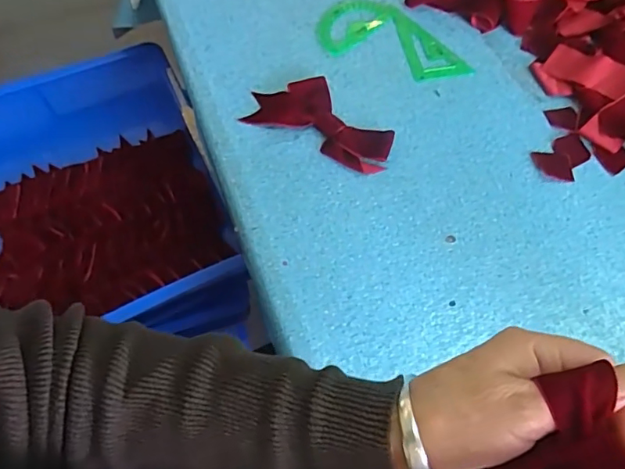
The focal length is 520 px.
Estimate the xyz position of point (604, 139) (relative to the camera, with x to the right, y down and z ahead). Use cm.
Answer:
(28.4, -9.3, 48.6)

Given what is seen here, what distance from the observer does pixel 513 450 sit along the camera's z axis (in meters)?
0.240

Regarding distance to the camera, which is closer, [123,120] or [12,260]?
[12,260]

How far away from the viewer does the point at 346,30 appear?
559 millimetres

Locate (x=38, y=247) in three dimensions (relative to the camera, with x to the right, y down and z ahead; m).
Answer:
(-0.347, 0.016, 0.675)

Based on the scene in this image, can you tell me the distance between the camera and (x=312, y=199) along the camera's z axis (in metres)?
0.469

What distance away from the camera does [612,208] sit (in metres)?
0.465

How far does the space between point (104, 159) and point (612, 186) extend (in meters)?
0.630

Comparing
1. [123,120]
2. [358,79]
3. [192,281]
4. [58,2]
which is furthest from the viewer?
[58,2]

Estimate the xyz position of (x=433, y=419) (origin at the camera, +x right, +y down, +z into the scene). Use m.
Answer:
(0.057, 0.087, 0.241)

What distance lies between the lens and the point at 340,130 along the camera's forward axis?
0.487 metres

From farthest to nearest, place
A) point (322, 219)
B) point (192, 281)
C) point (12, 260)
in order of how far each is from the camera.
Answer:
point (12, 260) > point (192, 281) > point (322, 219)

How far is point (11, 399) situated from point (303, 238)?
245 millimetres

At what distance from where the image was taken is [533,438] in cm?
23.8

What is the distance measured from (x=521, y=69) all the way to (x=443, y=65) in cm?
8.5

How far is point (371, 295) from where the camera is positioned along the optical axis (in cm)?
43.0

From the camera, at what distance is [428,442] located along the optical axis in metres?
0.242

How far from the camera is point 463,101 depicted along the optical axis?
1.696ft

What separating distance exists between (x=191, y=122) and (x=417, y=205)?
0.370m

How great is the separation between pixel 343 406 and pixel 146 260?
1.549 feet

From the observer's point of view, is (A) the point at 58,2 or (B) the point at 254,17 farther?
(A) the point at 58,2

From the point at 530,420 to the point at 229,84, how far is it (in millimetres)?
424

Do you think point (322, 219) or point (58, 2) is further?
point (58, 2)
